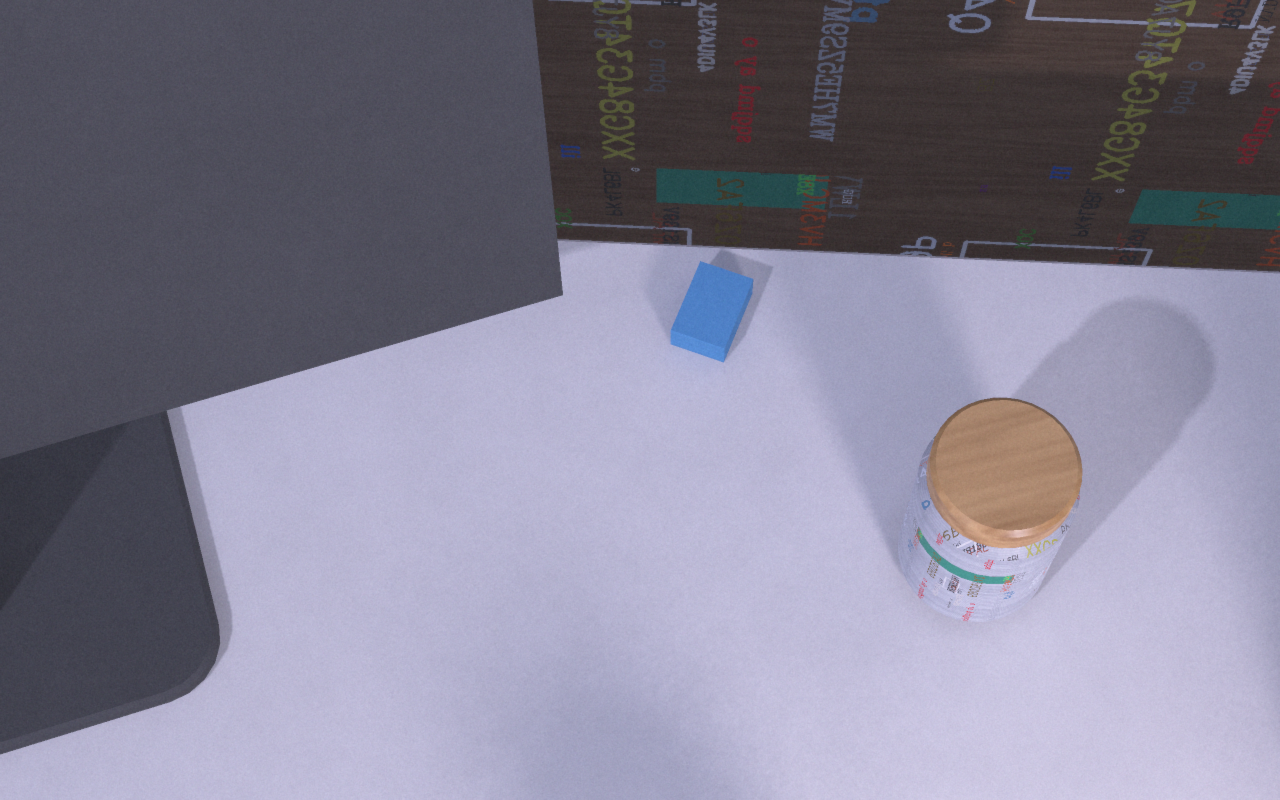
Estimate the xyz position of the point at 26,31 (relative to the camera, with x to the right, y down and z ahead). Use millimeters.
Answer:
(-165, -99, 535)

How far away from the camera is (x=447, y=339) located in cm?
85.7

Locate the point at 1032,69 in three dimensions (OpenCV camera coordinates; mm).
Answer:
(252, -212, 1273)

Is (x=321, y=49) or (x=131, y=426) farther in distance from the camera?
(x=131, y=426)

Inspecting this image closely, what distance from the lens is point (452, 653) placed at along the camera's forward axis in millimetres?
798

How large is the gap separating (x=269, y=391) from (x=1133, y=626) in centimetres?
37.2

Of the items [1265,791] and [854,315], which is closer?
[1265,791]

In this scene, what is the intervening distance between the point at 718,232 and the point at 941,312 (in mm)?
639

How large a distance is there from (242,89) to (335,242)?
10.0cm

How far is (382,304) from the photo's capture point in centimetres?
72.8

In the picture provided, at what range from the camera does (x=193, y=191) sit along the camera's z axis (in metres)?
0.626

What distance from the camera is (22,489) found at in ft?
2.689

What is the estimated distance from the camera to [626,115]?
4.428ft

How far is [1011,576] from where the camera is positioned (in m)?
0.747

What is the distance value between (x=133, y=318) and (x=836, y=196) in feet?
2.692

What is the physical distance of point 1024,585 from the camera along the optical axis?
2.505 feet

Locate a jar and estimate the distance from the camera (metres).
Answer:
(989,509), 0.717 metres

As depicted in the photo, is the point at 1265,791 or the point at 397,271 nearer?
the point at 397,271
